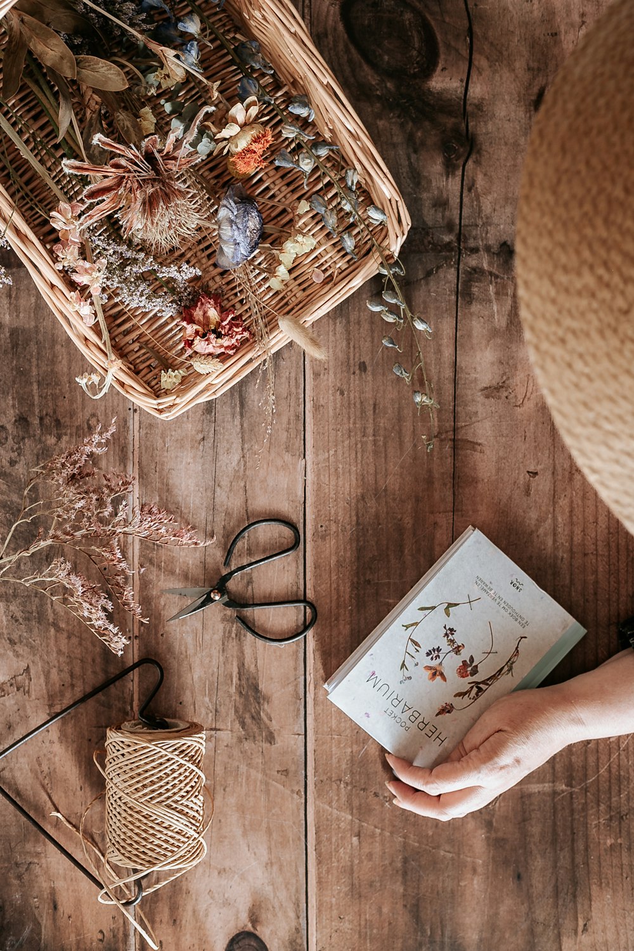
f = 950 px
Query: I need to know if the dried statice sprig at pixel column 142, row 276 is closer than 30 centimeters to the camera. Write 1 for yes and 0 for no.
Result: 0
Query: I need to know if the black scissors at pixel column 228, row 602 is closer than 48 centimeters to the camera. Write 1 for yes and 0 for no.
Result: 0
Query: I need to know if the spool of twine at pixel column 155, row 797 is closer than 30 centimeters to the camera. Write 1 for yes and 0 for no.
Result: 0
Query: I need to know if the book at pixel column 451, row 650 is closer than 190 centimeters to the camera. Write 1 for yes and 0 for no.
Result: 1
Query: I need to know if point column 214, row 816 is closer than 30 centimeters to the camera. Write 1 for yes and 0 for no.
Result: 0
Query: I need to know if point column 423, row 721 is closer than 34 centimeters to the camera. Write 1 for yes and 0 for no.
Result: 0
